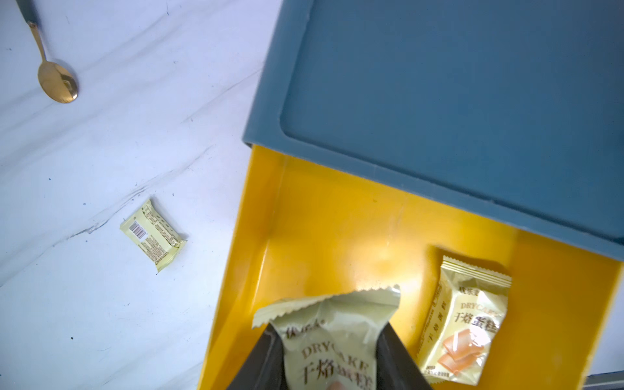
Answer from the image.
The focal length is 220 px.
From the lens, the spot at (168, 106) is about 30 cm away.
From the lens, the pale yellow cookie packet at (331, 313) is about 8 cm away.
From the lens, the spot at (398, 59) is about 9 cm away.
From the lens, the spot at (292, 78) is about 9 cm away.
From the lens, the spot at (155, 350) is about 30 cm away.
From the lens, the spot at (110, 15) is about 29 cm away.
